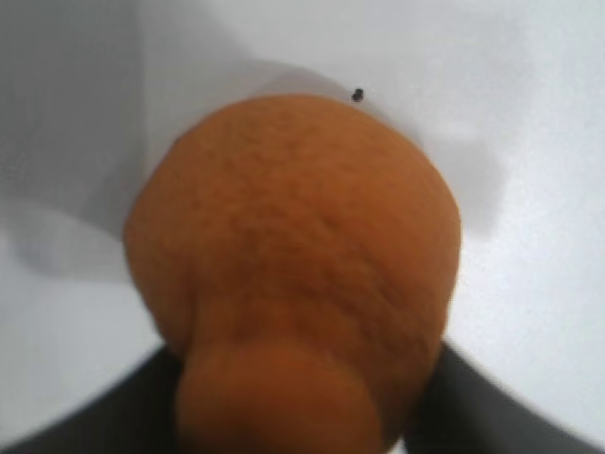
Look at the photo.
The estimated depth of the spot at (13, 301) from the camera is 20.2 cm.
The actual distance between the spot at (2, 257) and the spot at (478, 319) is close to 19.2 cm.
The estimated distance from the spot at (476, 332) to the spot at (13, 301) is 19.1 cm.
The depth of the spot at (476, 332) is 19.9 cm.
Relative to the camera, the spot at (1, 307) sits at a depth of 20.5 cm.
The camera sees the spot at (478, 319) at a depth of 19.7 cm.
